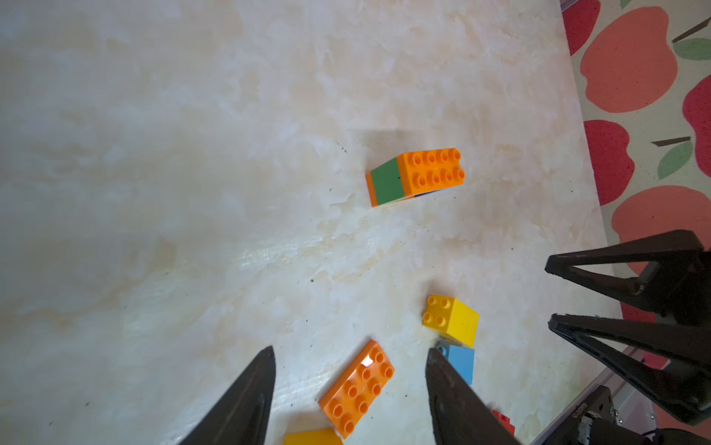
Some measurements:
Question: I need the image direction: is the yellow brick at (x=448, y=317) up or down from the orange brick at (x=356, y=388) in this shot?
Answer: up

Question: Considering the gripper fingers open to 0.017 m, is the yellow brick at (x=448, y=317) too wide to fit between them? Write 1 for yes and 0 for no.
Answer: 1

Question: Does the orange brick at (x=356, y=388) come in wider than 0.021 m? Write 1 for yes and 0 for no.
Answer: 1

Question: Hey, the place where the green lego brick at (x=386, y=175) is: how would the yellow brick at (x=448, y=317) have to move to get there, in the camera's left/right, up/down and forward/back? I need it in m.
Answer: left: 0.060, then up: 0.122, then back: 0.015

